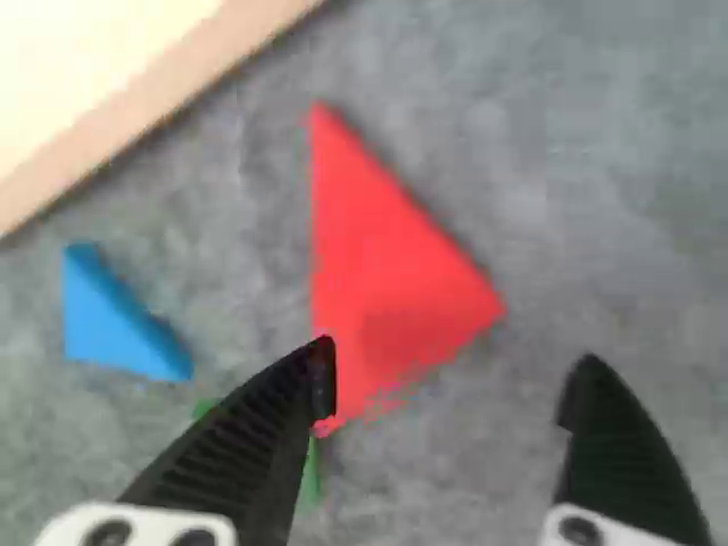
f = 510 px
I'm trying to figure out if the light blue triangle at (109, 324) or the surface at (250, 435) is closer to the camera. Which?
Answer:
the surface at (250, 435)
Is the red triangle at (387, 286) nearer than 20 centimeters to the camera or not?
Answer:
yes
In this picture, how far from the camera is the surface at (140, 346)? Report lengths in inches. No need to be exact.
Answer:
6 inches
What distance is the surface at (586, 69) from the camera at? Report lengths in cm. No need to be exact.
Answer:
12 centimeters
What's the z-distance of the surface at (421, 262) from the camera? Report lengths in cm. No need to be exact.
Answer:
13 centimeters
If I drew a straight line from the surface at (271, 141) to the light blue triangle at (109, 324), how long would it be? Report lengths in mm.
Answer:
66 millimeters
